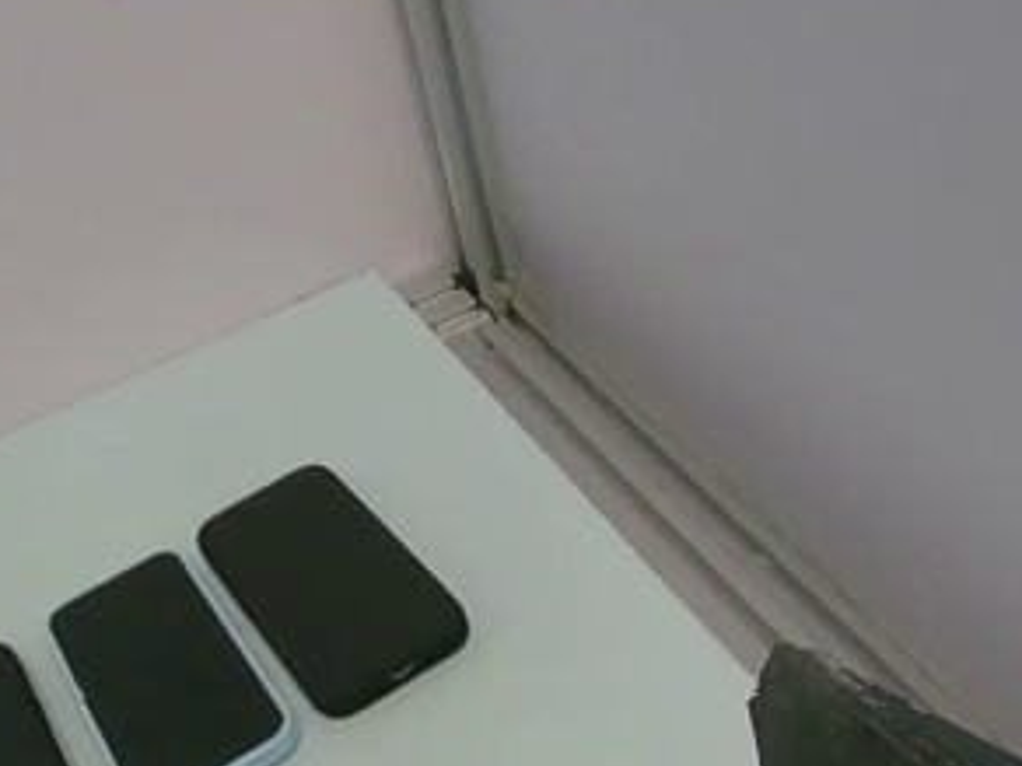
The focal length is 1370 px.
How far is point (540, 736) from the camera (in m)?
0.534
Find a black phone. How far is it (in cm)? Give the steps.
Location: (348, 610)
Edge pixels: (262, 637), (398, 538)
Size in pixels = √((398 - 262)² + (637 - 538)²) = 168 px
Physical size ≈ 7.6 cm
Distance = focal length · physical size / size in pixels = 1370 · 7.6 / 168 = 62.0 cm
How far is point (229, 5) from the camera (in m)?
0.707
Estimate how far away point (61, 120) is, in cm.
70.7
